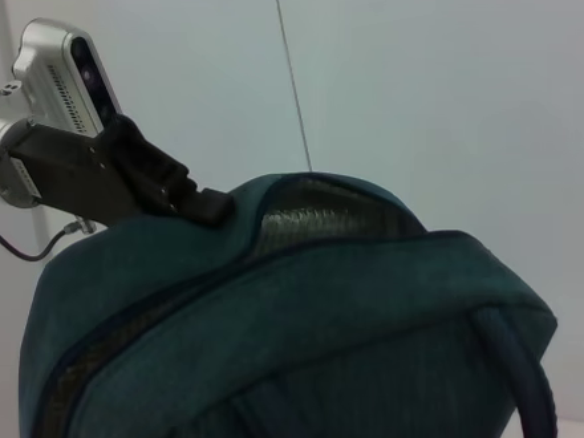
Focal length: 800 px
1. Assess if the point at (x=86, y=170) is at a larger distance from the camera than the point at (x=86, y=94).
No.
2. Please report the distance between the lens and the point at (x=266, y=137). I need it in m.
0.839
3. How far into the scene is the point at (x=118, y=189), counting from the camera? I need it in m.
0.412
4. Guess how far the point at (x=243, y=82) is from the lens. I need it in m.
0.854
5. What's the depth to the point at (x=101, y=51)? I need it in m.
1.100
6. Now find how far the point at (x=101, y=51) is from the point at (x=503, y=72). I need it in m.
0.666
